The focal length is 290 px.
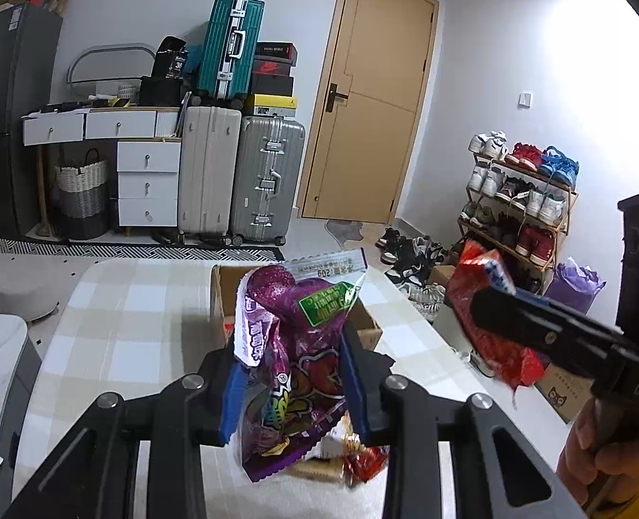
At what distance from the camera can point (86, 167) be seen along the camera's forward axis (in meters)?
1.371

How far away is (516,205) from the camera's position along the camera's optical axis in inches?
66.66

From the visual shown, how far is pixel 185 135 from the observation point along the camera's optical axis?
4.962ft

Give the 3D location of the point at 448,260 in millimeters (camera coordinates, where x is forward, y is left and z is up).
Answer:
(2351, -1123, -14)

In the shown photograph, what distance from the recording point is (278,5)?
5.478ft

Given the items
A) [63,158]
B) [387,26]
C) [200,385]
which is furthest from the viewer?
[387,26]

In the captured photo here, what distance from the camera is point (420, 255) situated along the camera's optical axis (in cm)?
242.5

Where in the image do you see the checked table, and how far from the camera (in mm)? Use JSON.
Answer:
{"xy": [124, 334], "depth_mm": 438}

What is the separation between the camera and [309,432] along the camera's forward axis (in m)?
0.115

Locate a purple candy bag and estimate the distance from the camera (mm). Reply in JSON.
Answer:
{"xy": [290, 357], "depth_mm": 116}

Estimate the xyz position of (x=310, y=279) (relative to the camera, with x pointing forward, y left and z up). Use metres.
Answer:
(0.136, 0.004, -0.009)

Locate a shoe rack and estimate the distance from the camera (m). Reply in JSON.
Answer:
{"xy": [521, 202], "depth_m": 1.679}

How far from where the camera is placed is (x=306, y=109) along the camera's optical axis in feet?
7.461

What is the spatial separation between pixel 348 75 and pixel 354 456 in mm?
2734

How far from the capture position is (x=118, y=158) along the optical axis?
1439mm

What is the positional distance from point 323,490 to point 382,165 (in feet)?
9.613

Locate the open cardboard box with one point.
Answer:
(222, 301)

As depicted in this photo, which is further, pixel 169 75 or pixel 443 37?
pixel 443 37

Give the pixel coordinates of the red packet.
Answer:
[470,296]

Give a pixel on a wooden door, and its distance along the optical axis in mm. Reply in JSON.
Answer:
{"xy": [374, 112], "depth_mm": 2523}

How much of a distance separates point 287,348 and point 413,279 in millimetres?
2208

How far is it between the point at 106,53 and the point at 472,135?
3289mm

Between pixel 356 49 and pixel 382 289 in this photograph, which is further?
pixel 356 49
